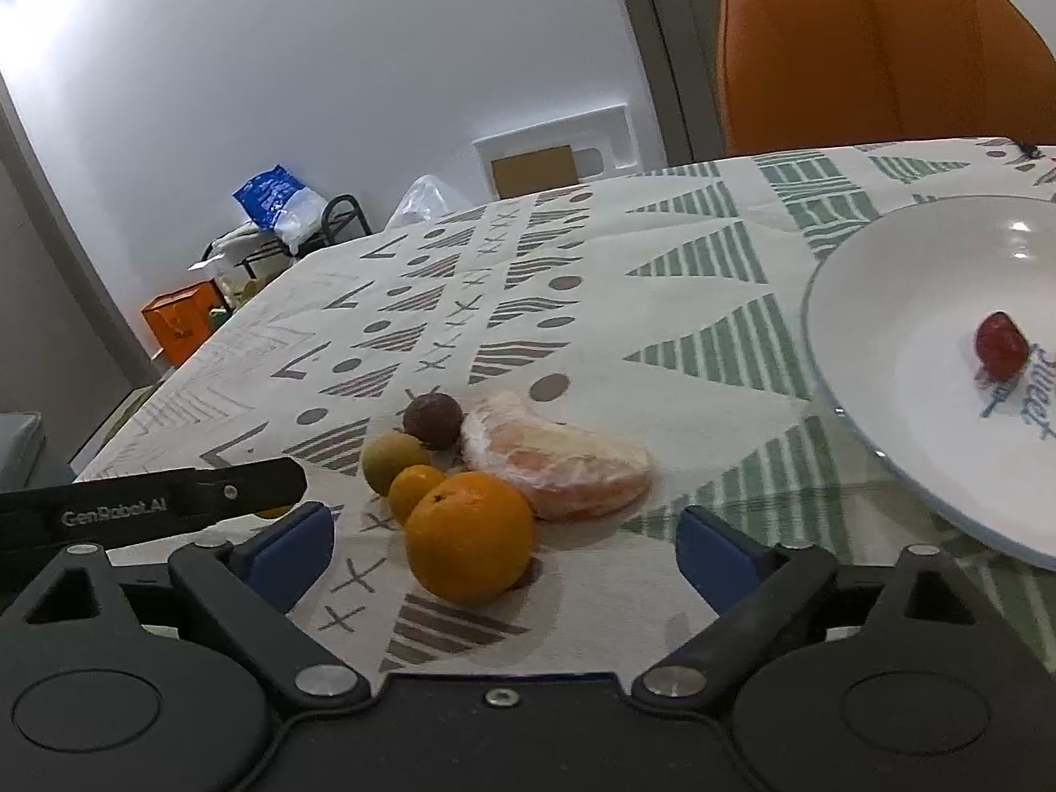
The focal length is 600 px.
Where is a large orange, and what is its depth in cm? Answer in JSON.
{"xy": [470, 534], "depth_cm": 16.9}
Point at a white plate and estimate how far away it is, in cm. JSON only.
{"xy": [844, 352], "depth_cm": 17.3}
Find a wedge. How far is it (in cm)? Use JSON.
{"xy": [557, 466], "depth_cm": 19.8}
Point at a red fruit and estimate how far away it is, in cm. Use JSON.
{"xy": [999, 342], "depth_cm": 15.3}
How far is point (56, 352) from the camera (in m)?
2.051
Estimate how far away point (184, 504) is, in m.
0.151
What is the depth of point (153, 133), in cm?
186.5
